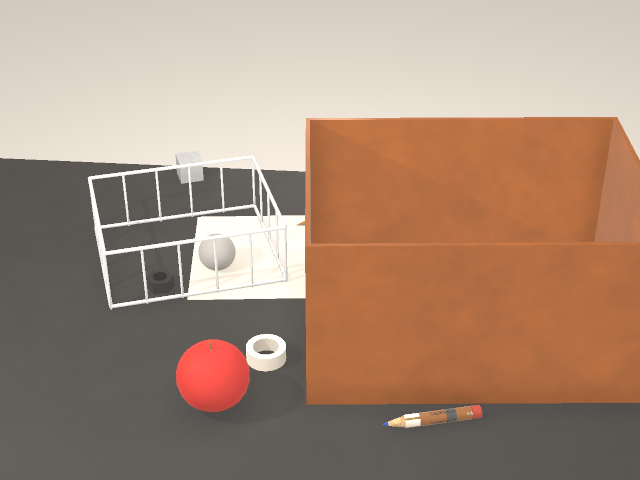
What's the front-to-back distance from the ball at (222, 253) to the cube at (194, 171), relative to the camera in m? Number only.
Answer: 0.23
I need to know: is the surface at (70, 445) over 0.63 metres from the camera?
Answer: Yes.
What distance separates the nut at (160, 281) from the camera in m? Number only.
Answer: 1.45
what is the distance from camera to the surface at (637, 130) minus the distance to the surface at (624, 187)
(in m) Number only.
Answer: 1.86
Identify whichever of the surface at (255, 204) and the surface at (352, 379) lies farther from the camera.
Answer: surface at (255, 204)
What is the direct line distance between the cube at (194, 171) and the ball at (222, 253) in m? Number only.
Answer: 0.27
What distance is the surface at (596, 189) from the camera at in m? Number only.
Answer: 1.46
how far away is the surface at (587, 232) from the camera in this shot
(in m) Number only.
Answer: 1.50
